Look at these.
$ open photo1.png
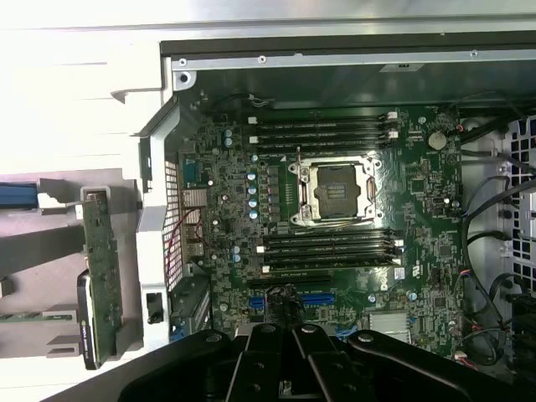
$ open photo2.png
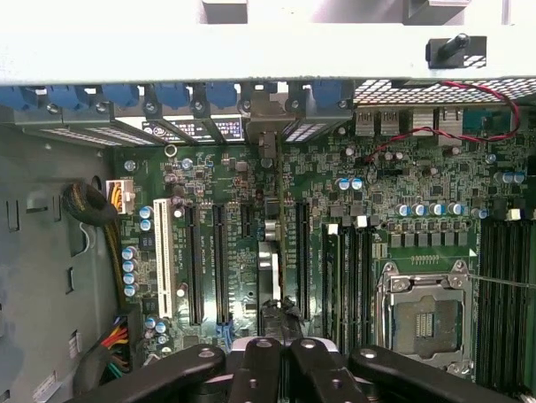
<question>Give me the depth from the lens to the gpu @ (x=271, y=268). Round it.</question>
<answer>Roughly 8 inches.</answer>
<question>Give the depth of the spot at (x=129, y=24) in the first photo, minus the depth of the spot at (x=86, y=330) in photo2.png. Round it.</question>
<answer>6 inches.</answer>
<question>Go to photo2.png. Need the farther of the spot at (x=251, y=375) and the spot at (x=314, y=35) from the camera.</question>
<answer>The spot at (x=314, y=35).</answer>
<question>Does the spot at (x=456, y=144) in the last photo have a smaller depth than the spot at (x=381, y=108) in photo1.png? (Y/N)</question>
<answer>Y.</answer>
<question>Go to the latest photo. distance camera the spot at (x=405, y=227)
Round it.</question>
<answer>Roughly 10 inches.</answer>
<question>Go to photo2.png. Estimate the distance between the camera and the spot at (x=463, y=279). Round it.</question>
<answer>Roughly 11 inches.</answer>
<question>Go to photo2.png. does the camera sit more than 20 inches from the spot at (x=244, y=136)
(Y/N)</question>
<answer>N.</answer>
